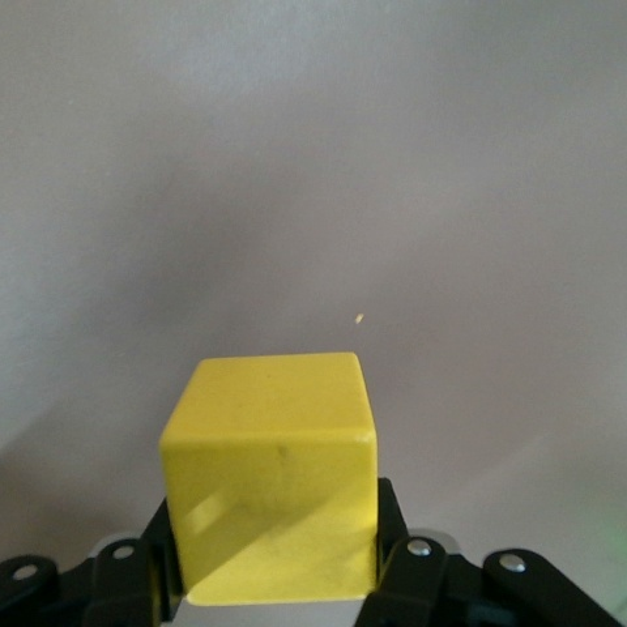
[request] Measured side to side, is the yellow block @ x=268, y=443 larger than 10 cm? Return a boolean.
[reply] False
